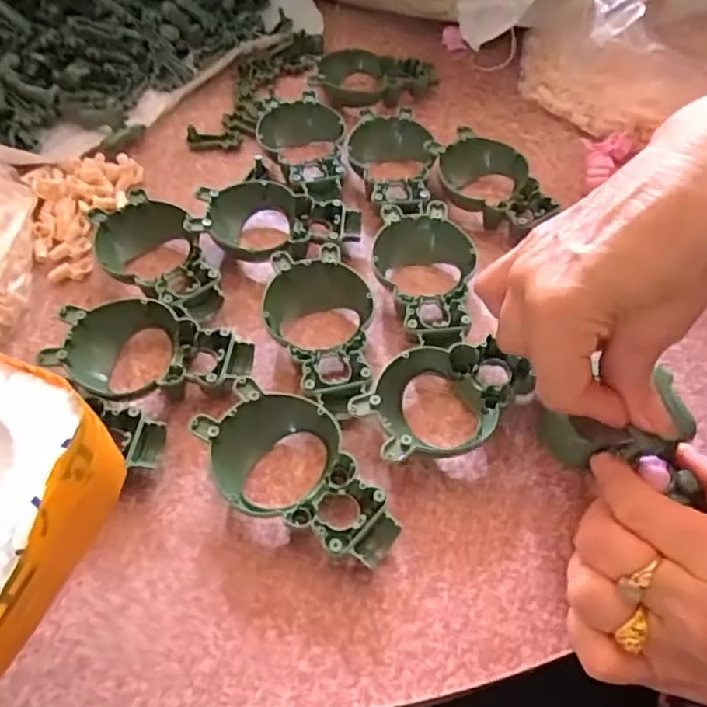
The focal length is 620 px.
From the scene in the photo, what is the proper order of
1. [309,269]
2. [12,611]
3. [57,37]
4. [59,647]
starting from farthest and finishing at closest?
[57,37] > [309,269] > [59,647] > [12,611]

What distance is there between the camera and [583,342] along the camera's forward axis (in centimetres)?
23.6

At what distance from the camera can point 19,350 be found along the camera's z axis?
1.137ft

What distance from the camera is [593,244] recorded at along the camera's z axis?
0.755 ft

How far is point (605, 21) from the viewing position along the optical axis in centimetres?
38.8

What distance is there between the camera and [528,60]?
20.25 inches

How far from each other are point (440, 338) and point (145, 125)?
30.3 centimetres

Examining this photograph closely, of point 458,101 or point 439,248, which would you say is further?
point 458,101

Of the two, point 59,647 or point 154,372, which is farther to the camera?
point 154,372

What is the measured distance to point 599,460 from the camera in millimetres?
280

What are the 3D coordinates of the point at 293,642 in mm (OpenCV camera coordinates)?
(-25, 120, 256)

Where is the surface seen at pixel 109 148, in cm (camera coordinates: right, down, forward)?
(-17.4, -14.6, 44.1)

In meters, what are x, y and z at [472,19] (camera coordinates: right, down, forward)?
(0.092, -0.258, 0.477)

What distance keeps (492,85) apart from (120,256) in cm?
33.9

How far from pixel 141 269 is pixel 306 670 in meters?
0.249

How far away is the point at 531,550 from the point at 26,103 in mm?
460

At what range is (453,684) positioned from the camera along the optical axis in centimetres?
24.7

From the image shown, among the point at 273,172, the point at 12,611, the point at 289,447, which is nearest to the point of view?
the point at 12,611

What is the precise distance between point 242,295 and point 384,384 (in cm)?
11.3

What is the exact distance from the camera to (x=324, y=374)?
0.336m

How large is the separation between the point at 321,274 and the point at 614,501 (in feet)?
0.625

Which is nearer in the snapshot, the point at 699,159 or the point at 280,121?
the point at 699,159

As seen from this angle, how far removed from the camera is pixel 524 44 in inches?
20.87
